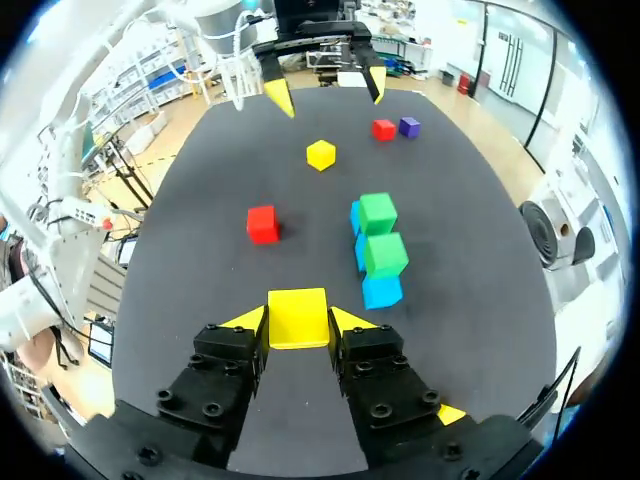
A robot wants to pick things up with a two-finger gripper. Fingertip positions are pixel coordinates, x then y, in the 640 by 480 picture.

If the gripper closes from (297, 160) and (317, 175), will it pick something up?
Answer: No

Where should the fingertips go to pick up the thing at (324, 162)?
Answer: [[307, 168], [336, 151]]

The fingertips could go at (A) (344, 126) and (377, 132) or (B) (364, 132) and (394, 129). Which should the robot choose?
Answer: B

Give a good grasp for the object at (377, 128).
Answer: [[366, 129], [399, 137]]

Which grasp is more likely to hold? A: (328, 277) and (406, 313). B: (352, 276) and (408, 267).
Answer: B

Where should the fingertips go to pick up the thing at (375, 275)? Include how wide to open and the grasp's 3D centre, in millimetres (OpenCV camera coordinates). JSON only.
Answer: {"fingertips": [[354, 279], [407, 270]], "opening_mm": 54, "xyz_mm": [71, 40, 185]}

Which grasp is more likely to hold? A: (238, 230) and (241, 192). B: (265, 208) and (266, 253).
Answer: B

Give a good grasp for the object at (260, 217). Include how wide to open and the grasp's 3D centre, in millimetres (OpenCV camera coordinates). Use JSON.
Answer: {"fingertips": [[244, 232], [287, 226]], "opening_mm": 53, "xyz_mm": [-48, -4, 249]}

